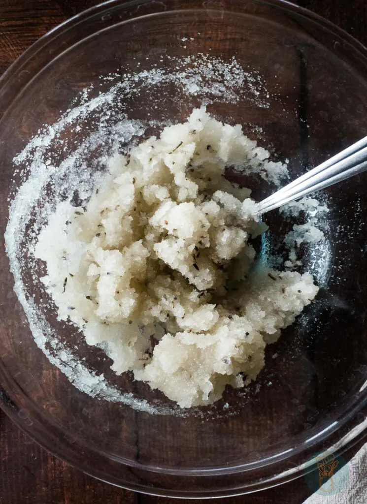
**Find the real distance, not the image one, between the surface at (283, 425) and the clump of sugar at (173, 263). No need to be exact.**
10 cm

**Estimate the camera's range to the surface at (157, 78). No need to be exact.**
34 cm

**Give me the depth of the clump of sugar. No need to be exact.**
31 cm

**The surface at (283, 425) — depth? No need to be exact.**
35 cm

